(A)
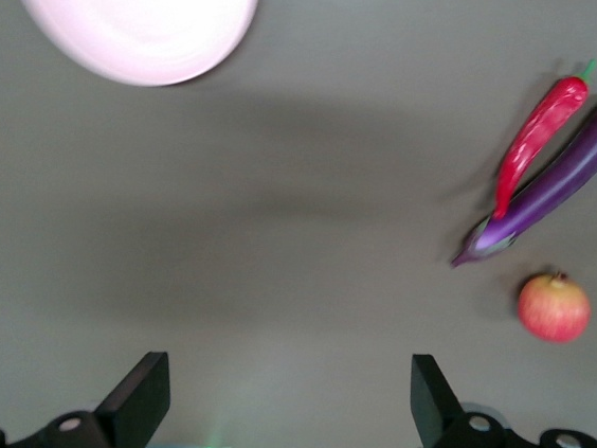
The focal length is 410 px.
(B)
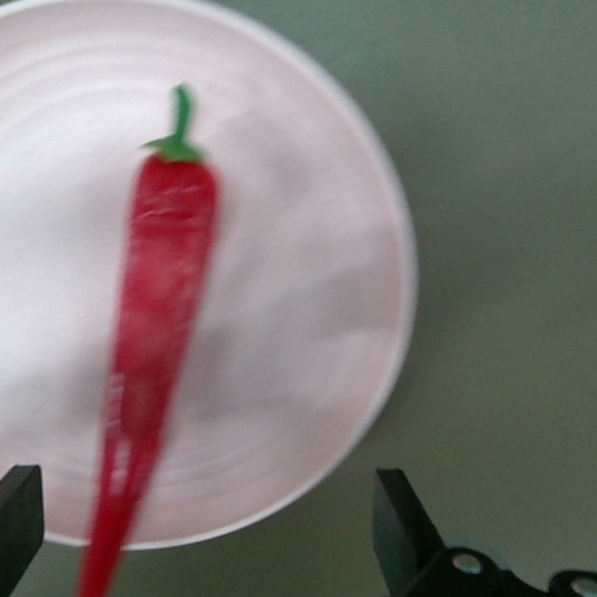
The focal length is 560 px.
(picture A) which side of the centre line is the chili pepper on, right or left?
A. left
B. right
B.
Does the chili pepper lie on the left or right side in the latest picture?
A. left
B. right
A.
